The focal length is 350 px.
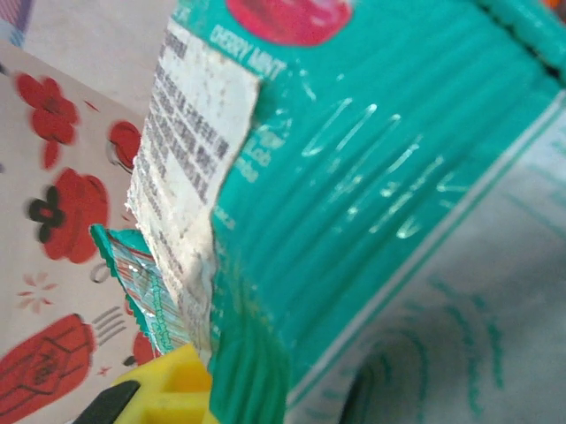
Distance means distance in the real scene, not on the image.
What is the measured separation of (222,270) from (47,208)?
0.172 metres

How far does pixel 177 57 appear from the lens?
66 mm

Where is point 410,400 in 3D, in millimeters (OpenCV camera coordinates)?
(19, 27, 50)

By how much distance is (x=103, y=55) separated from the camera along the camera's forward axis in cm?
48.3

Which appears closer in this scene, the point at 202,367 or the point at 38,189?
the point at 202,367

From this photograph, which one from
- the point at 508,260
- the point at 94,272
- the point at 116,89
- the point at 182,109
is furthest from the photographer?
the point at 116,89

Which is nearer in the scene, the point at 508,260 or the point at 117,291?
the point at 508,260

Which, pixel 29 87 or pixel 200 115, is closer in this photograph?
pixel 200 115

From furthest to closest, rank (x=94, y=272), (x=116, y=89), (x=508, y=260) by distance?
(x=116, y=89), (x=94, y=272), (x=508, y=260)

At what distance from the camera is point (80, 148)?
206mm

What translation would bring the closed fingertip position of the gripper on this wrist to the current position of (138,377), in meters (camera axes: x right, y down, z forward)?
(-0.028, -0.004, -0.027)

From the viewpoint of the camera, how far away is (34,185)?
180mm

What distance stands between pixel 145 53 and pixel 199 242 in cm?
47.5

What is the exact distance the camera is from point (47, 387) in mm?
198

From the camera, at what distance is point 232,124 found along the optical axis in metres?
0.057

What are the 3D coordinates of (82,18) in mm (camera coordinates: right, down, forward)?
(-291, -290, 511)

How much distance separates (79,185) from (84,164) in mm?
13

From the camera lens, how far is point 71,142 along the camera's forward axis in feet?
0.659

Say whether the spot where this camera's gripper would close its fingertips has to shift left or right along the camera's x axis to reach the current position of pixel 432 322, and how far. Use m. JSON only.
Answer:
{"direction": "right", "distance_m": 0.019}

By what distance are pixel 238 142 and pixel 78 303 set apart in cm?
20.1

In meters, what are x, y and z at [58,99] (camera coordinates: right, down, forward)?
(-0.125, -0.065, 0.195)

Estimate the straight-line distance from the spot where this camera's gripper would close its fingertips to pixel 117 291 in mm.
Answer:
180

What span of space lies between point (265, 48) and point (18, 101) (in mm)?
181

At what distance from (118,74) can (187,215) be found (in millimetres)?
485

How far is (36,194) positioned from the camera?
181mm

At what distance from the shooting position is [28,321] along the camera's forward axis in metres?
0.181

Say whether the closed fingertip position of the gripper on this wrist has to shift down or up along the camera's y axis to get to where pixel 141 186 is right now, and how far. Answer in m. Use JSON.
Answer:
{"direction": "up", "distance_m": 0.042}
